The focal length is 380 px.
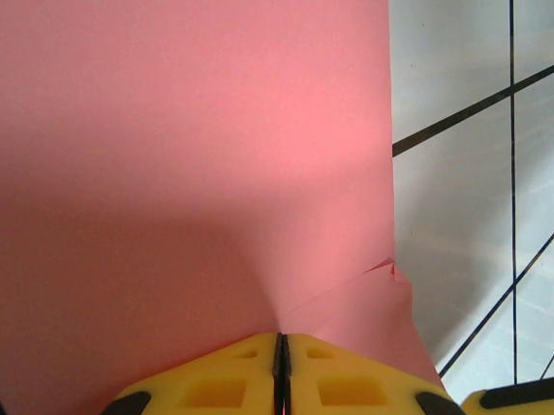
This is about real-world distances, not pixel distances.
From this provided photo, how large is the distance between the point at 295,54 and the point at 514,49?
12.8cm

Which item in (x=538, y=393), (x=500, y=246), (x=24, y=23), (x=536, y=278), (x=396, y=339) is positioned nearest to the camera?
(x=24, y=23)

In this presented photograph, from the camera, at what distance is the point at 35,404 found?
0.06m

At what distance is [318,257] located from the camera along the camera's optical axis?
0.10 metres

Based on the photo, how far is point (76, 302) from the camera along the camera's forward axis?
0.210 ft

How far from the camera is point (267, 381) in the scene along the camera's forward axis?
0.07m

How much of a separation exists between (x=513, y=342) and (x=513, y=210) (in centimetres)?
8.0

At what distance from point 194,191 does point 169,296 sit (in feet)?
0.07

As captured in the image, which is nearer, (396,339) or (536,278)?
(396,339)

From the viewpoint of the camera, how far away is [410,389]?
0.06m

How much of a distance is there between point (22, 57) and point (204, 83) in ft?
0.10

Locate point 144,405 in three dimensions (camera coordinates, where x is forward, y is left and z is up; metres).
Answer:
(0.060, 0.021, -0.031)

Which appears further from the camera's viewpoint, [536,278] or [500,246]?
[536,278]

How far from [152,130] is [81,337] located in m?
0.04

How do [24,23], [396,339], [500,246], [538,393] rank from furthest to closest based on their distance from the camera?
[500,246] > [396,339] > [538,393] > [24,23]

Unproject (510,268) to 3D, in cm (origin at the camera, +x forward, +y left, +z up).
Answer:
(19.4, -11.9, -3.1)

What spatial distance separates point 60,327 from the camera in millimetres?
63

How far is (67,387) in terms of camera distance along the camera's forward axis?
0.07 m

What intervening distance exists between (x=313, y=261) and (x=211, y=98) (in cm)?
4.8

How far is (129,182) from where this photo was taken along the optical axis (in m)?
0.07

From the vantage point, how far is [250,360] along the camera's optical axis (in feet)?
0.24

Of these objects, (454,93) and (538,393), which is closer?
(538,393)

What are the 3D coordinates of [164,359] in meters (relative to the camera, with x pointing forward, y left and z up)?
(0.076, 0.022, -0.030)
